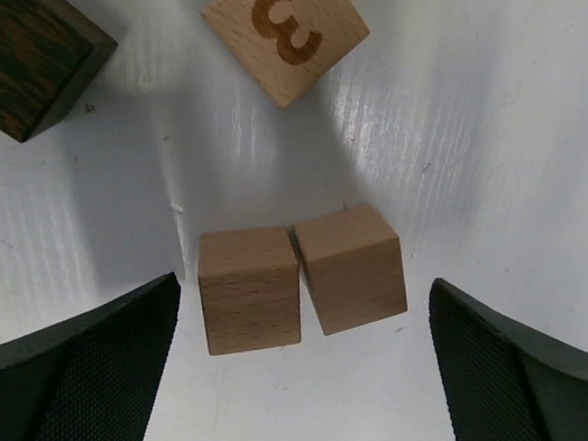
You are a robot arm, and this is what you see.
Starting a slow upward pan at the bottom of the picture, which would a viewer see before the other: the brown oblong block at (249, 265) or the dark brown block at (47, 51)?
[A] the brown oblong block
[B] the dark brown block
A
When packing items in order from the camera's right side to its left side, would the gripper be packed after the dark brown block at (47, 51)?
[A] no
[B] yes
A
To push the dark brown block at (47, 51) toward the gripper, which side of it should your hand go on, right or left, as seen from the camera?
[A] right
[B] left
B
